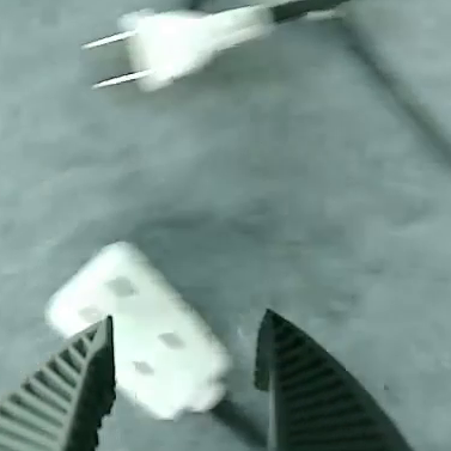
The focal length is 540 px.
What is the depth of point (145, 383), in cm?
16.1
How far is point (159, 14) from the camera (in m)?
0.163
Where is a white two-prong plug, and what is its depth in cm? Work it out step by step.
Position in the image: (171, 44)
Edges: (172, 12), (189, 73)
Size in the image = sqrt((189 - 172)^2 + (73 - 12)^2) = 63 px
True size ≈ 1.8 cm
Depth = focal length * true size / size in the image = 540 * 1.8 / 63 = 15.4 cm
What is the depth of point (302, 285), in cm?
18.2
